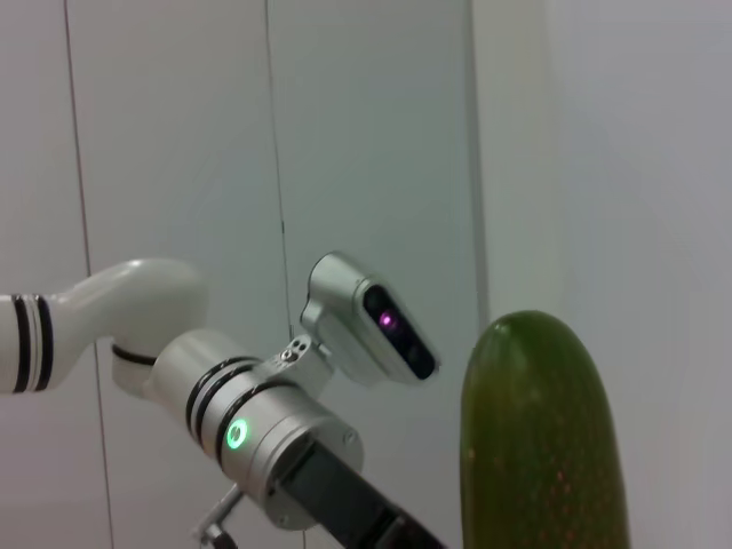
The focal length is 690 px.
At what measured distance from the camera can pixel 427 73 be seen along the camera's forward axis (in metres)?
1.349

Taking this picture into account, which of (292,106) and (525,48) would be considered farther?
(292,106)

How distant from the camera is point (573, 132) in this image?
2.708ft

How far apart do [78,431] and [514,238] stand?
93.5 cm

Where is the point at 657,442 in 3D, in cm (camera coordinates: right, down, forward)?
(28.3, 16.5, 69.9)

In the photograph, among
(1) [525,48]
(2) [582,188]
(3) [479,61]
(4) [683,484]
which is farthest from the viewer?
(3) [479,61]

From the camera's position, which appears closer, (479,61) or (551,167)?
(551,167)

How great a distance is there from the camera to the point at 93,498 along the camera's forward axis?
1.402 metres

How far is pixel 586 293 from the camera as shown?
2.716 ft

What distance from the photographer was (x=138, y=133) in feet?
4.478

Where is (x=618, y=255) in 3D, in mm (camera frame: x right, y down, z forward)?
(260, -23, 741)

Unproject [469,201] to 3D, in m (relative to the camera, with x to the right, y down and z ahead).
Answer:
(0.188, -0.148, 1.359)

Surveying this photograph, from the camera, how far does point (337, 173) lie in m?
1.366

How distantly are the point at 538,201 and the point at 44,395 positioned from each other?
1.029 m

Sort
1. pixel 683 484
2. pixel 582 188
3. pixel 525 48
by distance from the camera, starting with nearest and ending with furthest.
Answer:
1. pixel 683 484
2. pixel 582 188
3. pixel 525 48

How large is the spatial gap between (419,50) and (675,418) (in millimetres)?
914

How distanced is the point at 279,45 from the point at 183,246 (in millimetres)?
437

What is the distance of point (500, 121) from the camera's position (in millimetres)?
1163

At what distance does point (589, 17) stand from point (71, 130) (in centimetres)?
102.1

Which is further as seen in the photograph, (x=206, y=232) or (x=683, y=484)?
(x=206, y=232)

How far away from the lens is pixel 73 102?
1363 millimetres

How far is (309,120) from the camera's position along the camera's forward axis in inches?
53.61

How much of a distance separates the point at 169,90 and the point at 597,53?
89.2 cm
